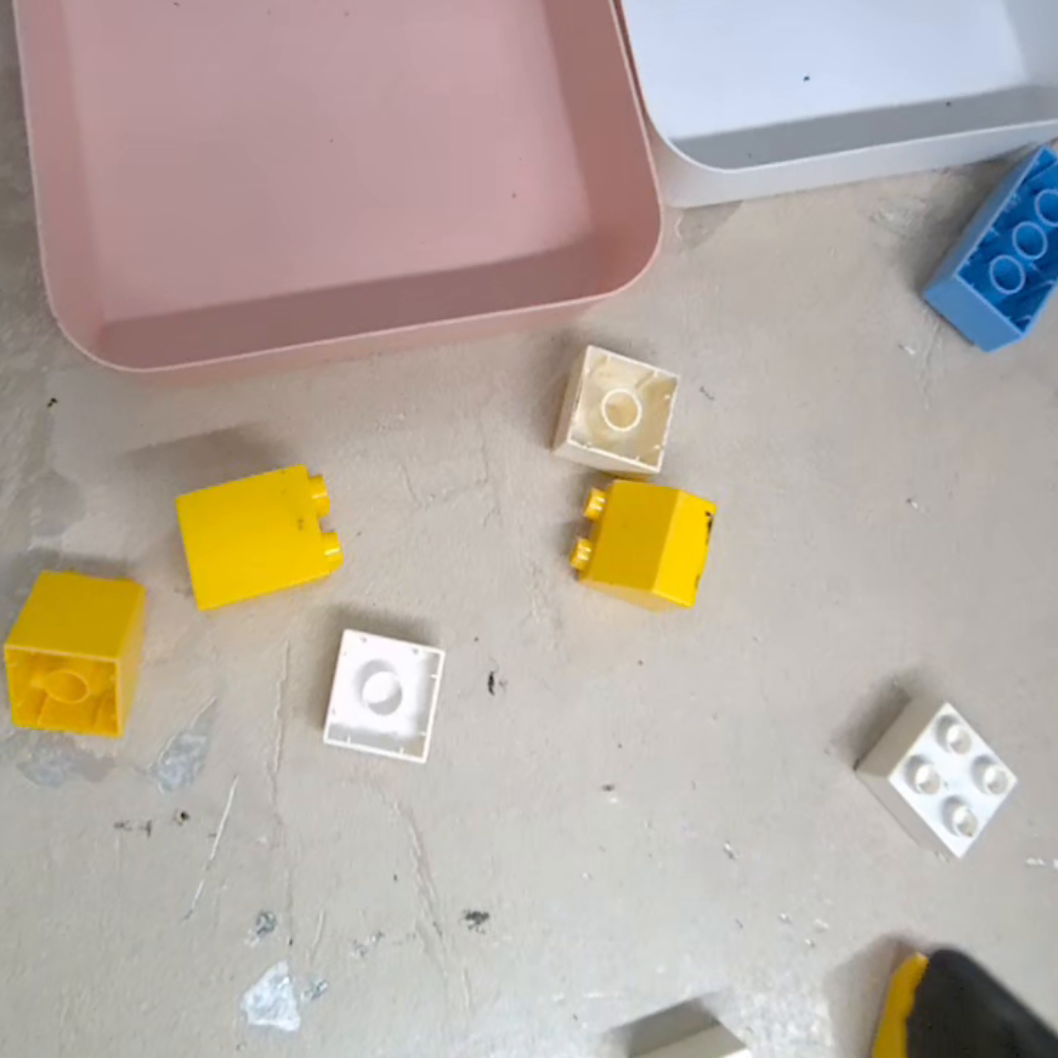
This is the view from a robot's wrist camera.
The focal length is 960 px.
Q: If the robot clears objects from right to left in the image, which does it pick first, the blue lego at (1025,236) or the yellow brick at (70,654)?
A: the blue lego
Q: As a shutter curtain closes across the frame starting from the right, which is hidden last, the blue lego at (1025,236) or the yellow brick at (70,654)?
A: the yellow brick
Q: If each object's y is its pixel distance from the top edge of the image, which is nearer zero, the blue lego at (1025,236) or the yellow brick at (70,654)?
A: the blue lego
